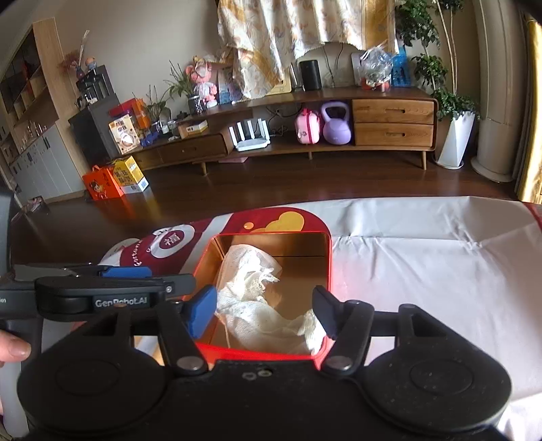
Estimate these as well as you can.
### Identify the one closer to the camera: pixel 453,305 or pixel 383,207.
That would be pixel 453,305.

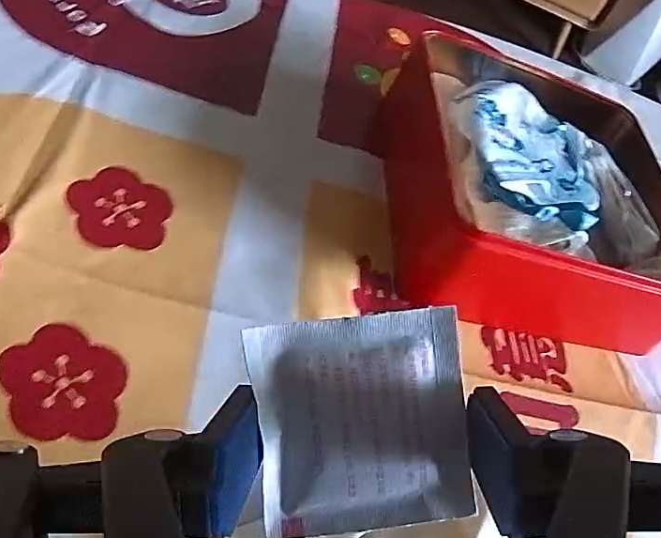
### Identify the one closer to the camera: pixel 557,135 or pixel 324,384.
That would be pixel 324,384.

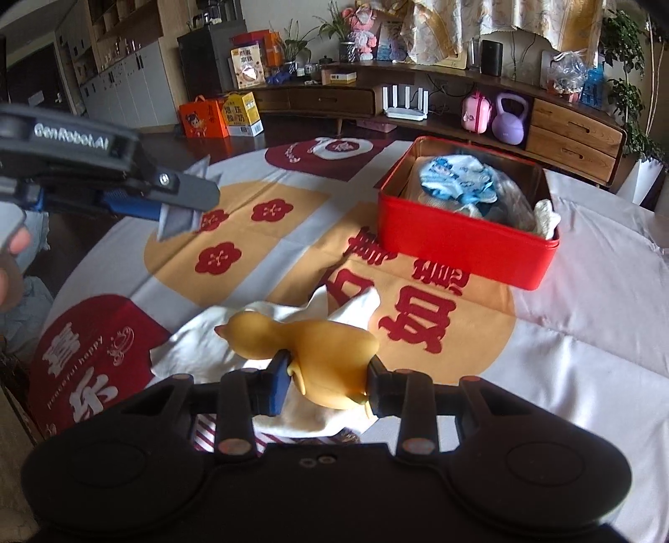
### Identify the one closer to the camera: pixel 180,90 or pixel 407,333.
That would be pixel 407,333.

